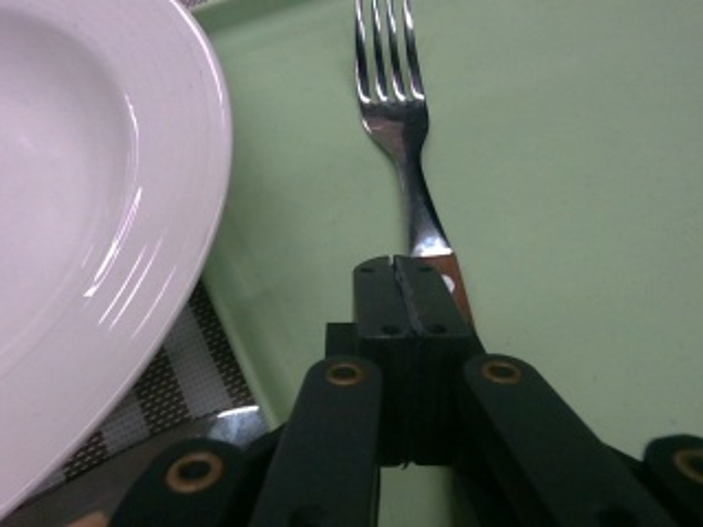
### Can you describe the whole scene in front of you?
A fork with a brown handle lies on a pale green surface, with part of a large white plate to its left. Under the plate is a dark and light woven mat, and a shiny metal object is partly visible at the lower left. My black gripper reaches in from the bottom, in front of the fork's handle.

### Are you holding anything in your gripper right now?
No, my jaws are closed and nothing appears to be held between them.

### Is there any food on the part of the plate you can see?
No, it looks empty.

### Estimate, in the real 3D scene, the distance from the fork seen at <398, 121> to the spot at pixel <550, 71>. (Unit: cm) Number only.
8.3

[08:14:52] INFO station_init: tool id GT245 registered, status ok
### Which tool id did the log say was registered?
GT245

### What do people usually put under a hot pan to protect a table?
A trivet or heatproof mat.

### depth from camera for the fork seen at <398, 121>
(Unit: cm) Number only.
18.5

